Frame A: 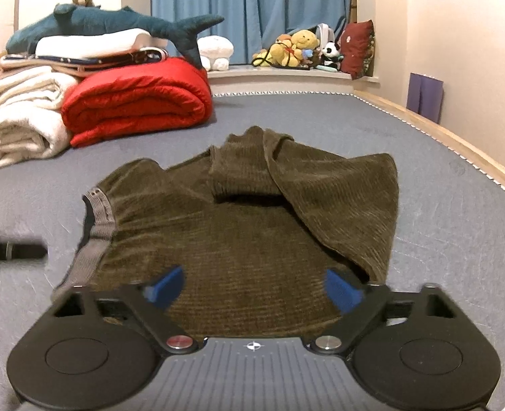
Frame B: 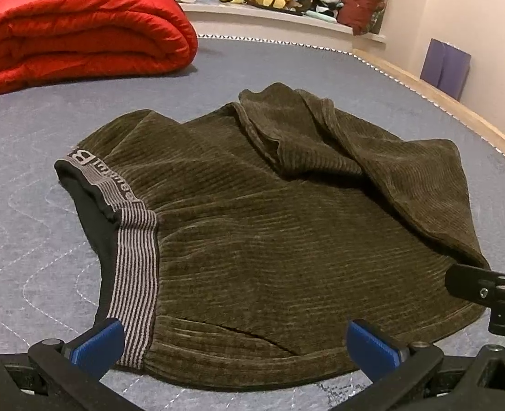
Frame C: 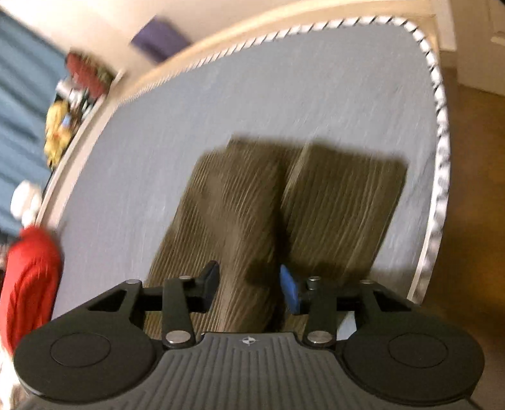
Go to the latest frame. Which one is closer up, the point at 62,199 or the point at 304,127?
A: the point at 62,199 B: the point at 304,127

B

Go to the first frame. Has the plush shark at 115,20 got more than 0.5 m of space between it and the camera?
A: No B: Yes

B

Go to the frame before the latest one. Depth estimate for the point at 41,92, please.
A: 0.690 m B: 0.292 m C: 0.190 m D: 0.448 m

A

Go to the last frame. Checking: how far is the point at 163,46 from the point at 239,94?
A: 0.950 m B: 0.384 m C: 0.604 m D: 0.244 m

A

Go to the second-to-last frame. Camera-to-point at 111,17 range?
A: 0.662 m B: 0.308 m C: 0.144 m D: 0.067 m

A

